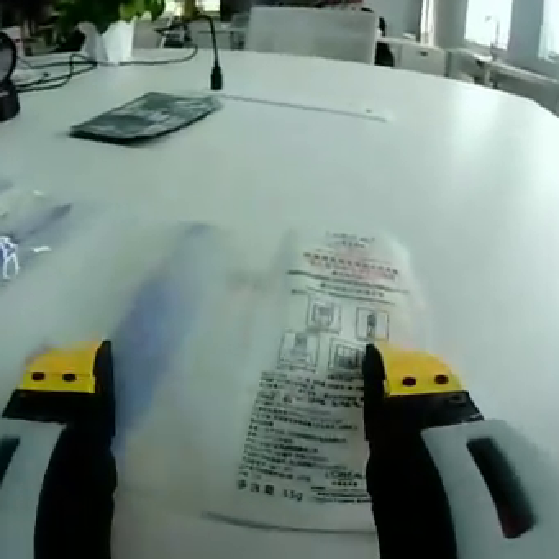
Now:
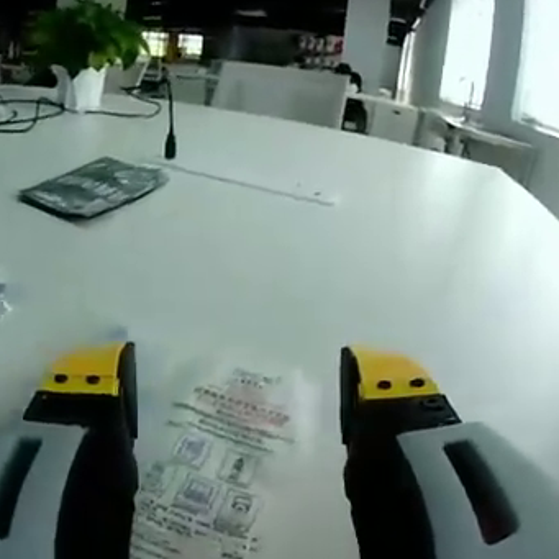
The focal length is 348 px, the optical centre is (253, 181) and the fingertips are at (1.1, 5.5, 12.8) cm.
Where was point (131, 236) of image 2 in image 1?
[194, 153]
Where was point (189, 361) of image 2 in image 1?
[287, 233]
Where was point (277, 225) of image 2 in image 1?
[338, 134]
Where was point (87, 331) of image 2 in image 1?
[164, 236]
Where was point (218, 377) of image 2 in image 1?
[321, 242]
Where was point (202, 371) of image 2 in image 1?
[303, 240]
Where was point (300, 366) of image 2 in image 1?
[388, 231]
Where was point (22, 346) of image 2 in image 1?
[96, 258]
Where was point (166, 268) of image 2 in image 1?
[239, 171]
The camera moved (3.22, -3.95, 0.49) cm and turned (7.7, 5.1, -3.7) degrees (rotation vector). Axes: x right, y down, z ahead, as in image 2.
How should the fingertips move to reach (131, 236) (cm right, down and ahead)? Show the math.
Match in image 1: (194, 153)
Lens distortion: too large to triangulate
Depth by eye ≈ 29.5 cm
Right of the camera ≈ -10.9 cm
Down from the camera ≈ 5.0 cm
Offset = (right, down, depth) − fingertips = (-10.9, 5.0, 29.5) − (1.1, 5.5, 12.8) = (-12.0, -0.5, 16.7) cm
If I closed now, would that point be between the fingertips? no
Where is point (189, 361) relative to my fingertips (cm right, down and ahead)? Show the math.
Match in image 1: (287, 233)
Lens distortion: too large to triangulate
Depth by eye ≈ 17.4 cm
Right of the camera ≈ -3.6 cm
Down from the camera ≈ 10.1 cm
Offset = (right, down, depth) − fingertips = (-3.6, 10.1, 17.4) − (1.1, 5.5, 12.8) = (-4.7, 4.6, 4.6) cm
If I closed now, would that point be between the fingertips? no
